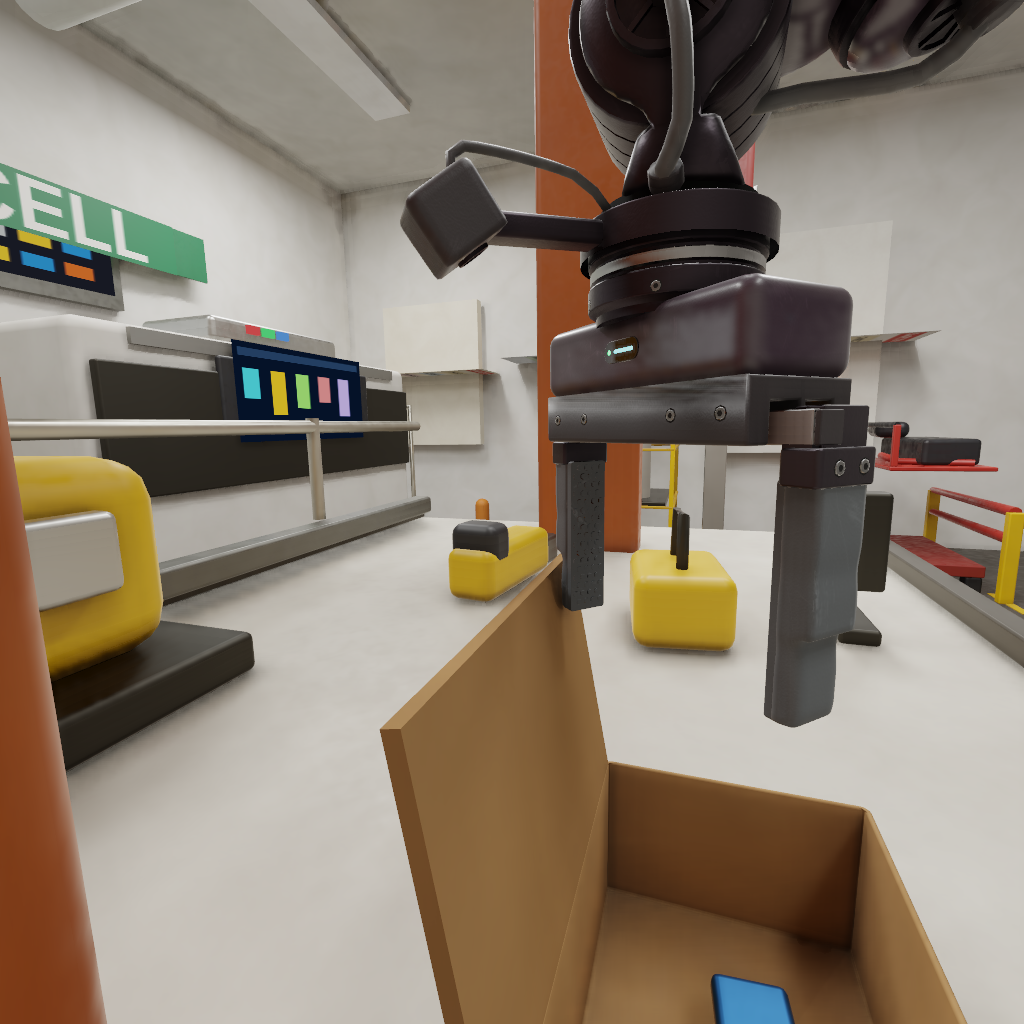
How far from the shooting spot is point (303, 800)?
0.426m

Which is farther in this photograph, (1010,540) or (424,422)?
(424,422)

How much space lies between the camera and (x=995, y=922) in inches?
12.29

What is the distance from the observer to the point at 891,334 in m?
4.451

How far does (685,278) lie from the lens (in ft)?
0.556

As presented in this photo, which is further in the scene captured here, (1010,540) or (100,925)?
(1010,540)

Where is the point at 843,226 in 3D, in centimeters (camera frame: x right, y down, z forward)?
(294.4, -253.5, 472.1)

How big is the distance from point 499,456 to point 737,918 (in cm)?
603.9

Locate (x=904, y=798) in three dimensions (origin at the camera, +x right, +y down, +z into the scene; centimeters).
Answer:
(30.7, 22.4, 41.6)

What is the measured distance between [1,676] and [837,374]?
0.217 meters

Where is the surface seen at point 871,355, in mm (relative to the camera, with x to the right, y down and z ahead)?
(3248, -1414, 4803)

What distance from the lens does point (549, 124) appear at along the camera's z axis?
1140mm

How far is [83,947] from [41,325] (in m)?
2.378

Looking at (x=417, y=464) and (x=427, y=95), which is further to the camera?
(x=417, y=464)

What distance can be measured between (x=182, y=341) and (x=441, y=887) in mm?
2520

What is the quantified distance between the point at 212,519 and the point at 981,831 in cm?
255.8

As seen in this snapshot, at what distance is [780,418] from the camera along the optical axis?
0.492 ft

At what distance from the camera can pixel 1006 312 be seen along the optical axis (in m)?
4.585

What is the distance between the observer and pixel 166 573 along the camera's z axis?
0.822 m

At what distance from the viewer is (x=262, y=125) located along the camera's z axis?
494.2cm

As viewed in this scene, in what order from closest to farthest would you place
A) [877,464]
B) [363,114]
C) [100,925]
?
1. [100,925]
2. [877,464]
3. [363,114]

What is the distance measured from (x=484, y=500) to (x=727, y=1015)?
212.55 inches

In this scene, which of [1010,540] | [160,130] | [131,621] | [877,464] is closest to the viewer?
[131,621]
